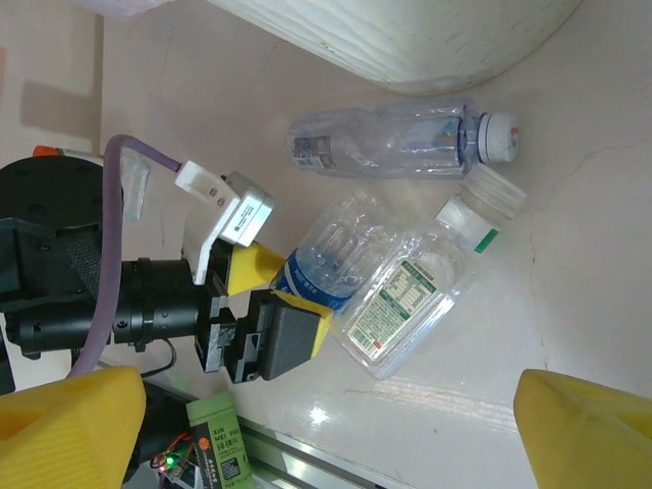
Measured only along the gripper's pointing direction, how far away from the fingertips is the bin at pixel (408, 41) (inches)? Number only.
7.0
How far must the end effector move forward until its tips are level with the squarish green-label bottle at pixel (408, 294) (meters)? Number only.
0.155
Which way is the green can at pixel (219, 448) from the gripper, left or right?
left
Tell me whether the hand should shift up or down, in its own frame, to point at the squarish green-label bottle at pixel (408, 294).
down
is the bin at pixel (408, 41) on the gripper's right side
yes
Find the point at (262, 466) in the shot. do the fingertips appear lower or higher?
higher
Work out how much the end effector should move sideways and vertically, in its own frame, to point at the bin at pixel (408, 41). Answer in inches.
right: 1.7, then up: 2.9
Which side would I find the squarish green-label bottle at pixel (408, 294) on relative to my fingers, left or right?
right
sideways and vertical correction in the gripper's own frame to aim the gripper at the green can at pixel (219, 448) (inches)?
left: 4.4, then down: 11.9
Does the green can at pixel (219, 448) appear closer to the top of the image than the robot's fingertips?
no
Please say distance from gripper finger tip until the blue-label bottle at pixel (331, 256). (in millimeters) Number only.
210
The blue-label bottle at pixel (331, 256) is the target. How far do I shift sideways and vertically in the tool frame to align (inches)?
right: 0.1, then down: 2.8
